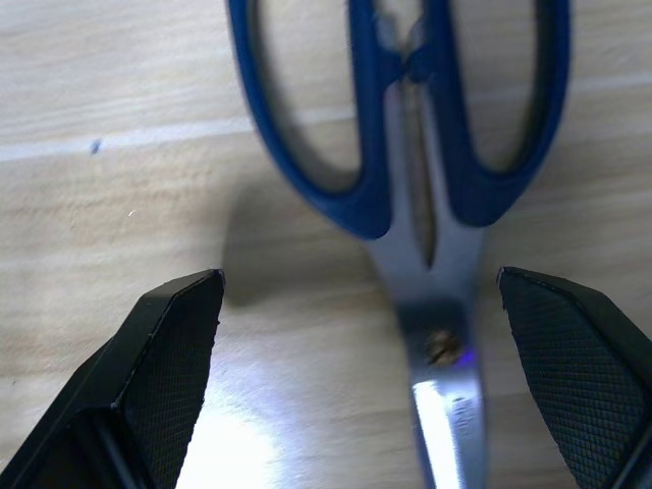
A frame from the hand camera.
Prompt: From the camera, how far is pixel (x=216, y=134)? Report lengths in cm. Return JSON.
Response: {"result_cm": 10.7}

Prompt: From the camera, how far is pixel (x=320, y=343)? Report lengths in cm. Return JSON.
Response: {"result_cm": 10.8}

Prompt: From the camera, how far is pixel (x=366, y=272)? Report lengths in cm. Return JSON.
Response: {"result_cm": 10.7}

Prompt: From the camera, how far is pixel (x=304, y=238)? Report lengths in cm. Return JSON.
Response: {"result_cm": 10.7}

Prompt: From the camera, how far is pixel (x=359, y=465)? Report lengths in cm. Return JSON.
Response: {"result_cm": 10.9}

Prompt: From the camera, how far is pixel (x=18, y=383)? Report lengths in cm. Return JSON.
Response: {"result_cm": 10.9}

